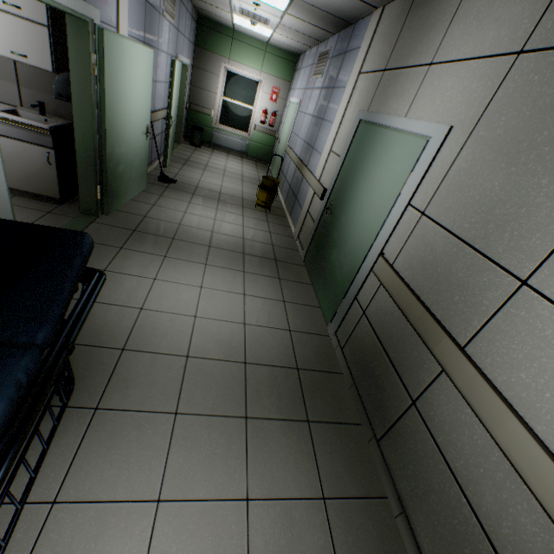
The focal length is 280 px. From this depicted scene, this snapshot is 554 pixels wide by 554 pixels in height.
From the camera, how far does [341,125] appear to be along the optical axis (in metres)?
4.04

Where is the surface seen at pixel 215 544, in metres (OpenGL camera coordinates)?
(-0.32, -1.40, -1.45)

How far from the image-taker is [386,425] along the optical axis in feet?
6.75

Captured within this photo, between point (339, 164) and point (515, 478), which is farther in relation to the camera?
point (339, 164)

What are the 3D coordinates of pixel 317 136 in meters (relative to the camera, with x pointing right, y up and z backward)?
(0.74, 2.58, -5.07)

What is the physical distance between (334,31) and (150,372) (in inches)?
244

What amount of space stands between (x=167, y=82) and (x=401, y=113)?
215 inches

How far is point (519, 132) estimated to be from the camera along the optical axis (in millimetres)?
1514

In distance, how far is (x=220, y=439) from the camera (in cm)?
188

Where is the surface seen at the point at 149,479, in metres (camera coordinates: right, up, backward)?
(-0.73, -1.16, -1.59)

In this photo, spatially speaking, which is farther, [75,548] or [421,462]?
[421,462]

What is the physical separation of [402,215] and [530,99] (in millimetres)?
995

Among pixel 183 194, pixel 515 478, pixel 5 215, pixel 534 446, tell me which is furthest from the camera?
pixel 183 194

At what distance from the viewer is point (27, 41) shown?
2.88 meters

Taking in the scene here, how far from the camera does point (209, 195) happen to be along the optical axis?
5.73 meters

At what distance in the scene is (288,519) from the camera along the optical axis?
64.1 inches

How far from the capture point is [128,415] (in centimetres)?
184

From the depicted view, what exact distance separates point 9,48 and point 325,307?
440 cm

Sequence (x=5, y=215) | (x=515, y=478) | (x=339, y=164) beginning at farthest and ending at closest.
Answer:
(x=339, y=164), (x=5, y=215), (x=515, y=478)

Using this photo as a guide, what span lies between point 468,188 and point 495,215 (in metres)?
0.30

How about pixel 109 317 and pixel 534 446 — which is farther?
pixel 109 317

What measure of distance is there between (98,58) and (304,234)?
3.36m

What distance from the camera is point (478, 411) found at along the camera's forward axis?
1398mm
